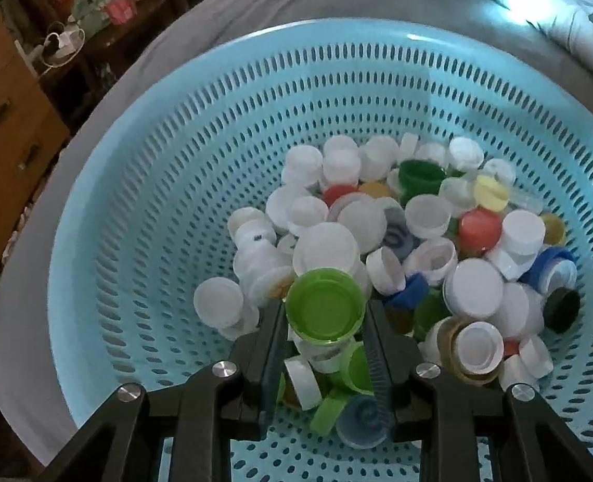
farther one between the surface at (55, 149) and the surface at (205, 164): the surface at (55, 149)
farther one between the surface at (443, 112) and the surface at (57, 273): the surface at (443, 112)
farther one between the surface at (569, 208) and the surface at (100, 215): the surface at (569, 208)
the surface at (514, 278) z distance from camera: 0.169 meters
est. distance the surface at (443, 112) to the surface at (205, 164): 0.201 meters
